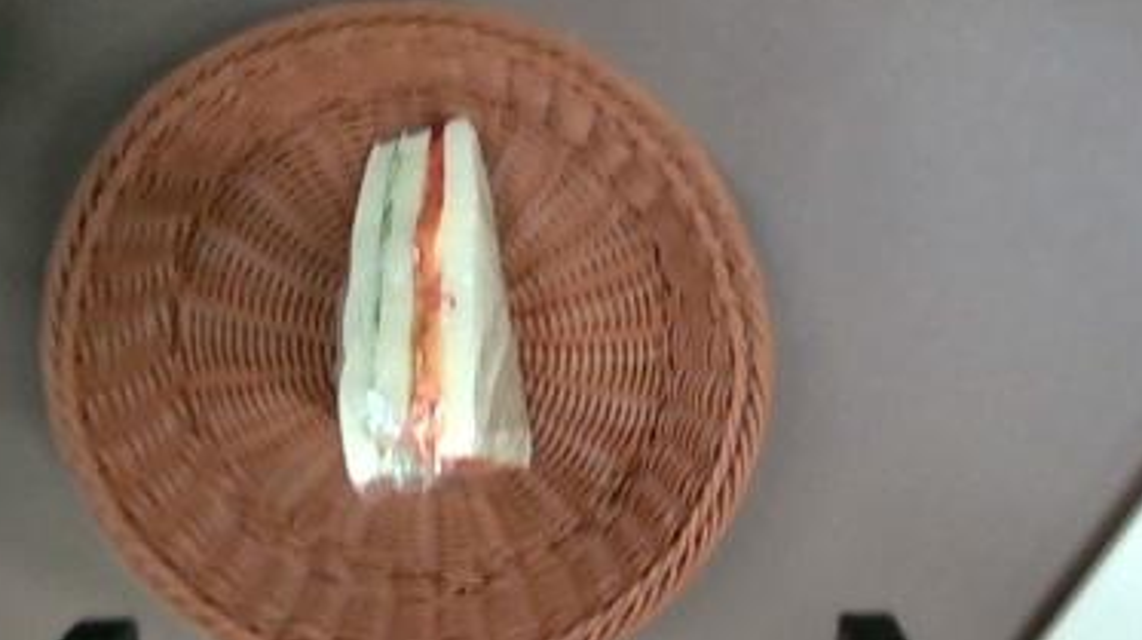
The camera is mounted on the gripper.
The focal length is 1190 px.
If claim one is that the round reddish-brown basket located at 197,261 is narrower than the sandwich and claim two is that the round reddish-brown basket located at 197,261 is wider than the sandwich, which is mistaken, claim two or claim one? Answer: Claim one
Suppose the round reddish-brown basket located at 197,261 and the sandwich traded containers that were each made to measure. Which would end up with spare room, the sandwich or the round reddish-brown basket located at 197,261? Answer: The sandwich
